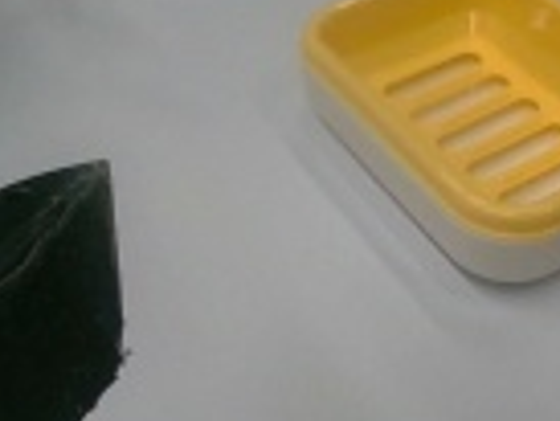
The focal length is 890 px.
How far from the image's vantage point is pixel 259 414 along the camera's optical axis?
0.829ft

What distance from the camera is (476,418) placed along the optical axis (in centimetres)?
24.2

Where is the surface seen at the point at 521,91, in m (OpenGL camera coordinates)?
(0.089, 0.044, -0.319)

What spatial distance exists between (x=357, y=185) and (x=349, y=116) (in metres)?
0.03

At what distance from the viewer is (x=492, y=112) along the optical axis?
312 millimetres

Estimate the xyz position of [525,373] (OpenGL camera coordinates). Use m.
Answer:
(0.070, -0.047, -0.249)

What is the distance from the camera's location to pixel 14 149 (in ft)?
1.14

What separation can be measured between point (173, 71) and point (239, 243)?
0.335 ft

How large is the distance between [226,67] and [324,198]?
0.09m

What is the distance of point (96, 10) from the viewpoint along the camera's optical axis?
0.41 metres

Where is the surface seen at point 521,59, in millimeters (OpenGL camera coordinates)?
(92, 58, -328)

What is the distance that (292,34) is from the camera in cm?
37.8

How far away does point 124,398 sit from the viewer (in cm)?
26.3

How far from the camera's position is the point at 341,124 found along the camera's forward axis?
0.31m

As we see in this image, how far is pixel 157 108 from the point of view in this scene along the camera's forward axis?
0.35 metres

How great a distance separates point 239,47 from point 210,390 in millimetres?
167

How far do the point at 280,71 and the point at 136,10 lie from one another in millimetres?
84
